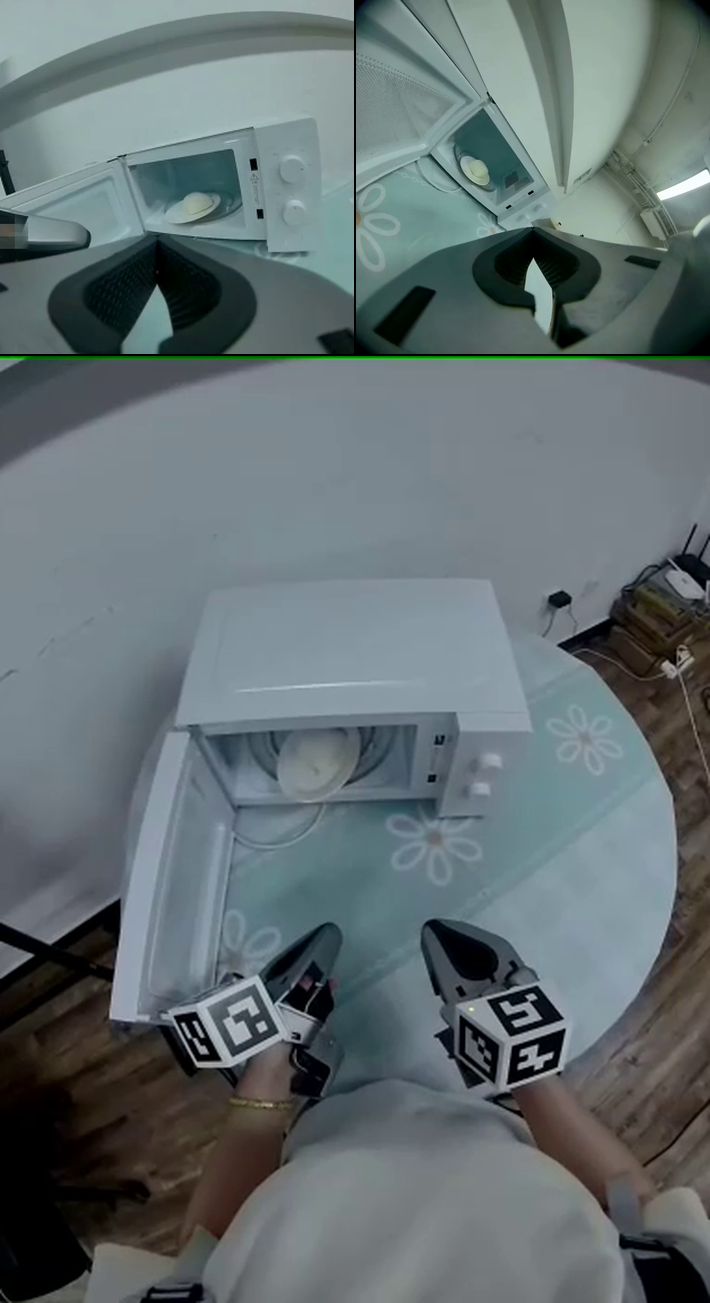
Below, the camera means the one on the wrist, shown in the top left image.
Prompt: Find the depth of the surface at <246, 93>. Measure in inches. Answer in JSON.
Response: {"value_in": 30.8}

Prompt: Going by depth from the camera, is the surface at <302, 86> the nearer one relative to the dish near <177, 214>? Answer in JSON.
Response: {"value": false}

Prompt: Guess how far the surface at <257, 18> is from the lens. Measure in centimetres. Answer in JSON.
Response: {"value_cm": 60.0}

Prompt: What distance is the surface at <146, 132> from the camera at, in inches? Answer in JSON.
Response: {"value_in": 30.9}

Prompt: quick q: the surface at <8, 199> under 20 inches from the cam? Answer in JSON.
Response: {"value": true}

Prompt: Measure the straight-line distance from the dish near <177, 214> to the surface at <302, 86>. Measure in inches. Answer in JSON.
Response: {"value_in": 39.5}

